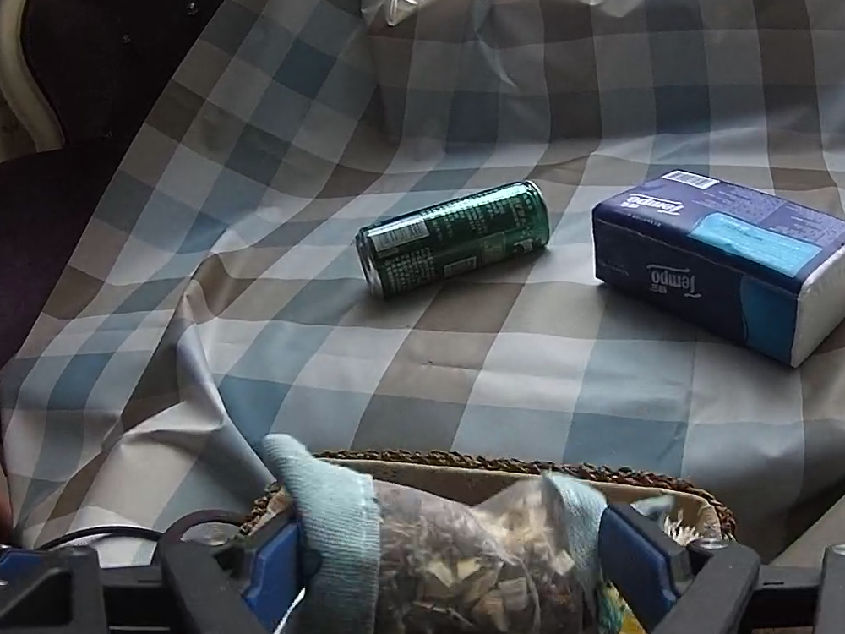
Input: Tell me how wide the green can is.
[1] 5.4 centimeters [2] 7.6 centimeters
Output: 1
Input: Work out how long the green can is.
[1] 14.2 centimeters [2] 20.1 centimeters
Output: 1
